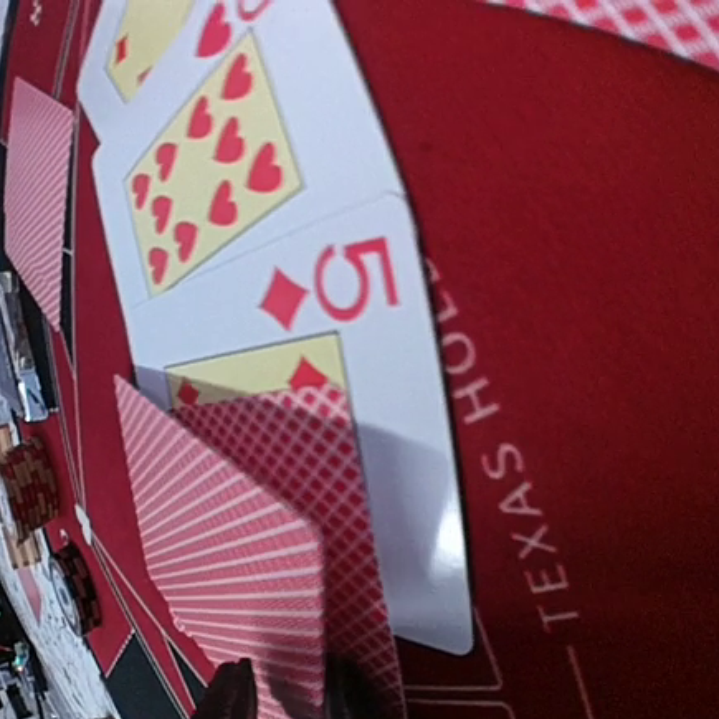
Question: Please give the horizontal and the vertical move that line up the jaws with the pink card near <40, 123>.
A. right 8.6 cm, up 10.1 cm
B. left 8.6 cm, up 10.1 cm
C. left 8.6 cm, down 10.1 cm
D. right 8.6 cm, down 10.1 cm
Answer: B

Question: How far does the TCP still need to travel forward to reach the level of the pink card near <40, 123>?
A. 13.4 cm
B. 26.1 cm
C. 50.9 cm
Answer: A

